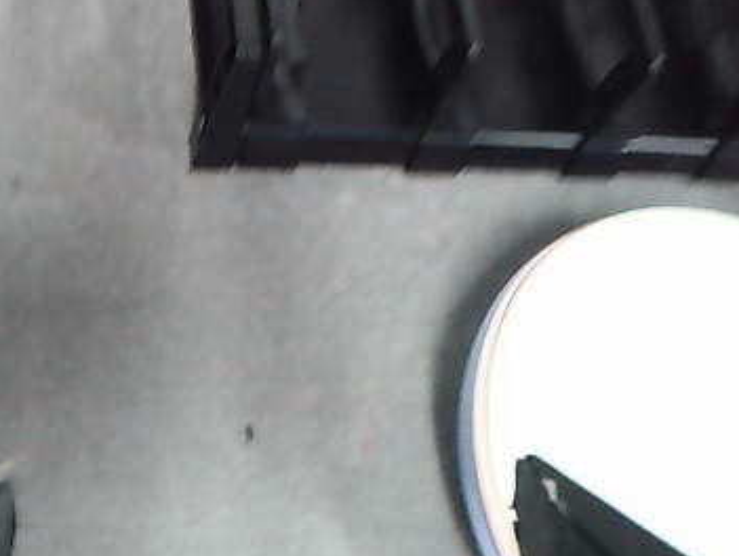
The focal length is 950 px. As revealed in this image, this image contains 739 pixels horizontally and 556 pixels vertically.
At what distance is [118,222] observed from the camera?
34.2 centimetres

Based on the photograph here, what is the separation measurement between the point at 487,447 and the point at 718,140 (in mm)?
186

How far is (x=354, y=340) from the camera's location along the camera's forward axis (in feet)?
1.18

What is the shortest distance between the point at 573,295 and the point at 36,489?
0.21 meters

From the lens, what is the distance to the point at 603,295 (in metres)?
0.39

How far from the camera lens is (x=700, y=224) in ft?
1.30

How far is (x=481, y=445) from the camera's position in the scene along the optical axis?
1.077 ft

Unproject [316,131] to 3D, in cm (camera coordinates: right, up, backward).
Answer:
(-2.0, 5.5, -35.9)

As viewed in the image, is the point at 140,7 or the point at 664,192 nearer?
the point at 140,7

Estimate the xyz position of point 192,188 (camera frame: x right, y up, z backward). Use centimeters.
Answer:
(-6.7, 3.4, -35.8)

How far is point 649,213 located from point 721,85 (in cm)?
8.5

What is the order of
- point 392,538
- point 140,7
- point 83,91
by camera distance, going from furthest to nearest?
point 140,7
point 83,91
point 392,538

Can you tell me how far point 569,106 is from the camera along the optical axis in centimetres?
41.9

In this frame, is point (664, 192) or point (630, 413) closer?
point (630, 413)

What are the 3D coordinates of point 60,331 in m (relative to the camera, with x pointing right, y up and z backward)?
(-0.106, -0.019, -0.320)

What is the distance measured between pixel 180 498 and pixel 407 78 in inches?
7.73

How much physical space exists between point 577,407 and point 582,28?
0.16m

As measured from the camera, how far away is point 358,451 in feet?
1.12

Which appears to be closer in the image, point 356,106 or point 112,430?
point 112,430

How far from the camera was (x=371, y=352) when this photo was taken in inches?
14.10

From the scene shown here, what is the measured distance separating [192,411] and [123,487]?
0.04 m

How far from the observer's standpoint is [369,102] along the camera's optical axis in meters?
0.39

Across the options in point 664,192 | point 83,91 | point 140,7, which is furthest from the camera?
point 664,192
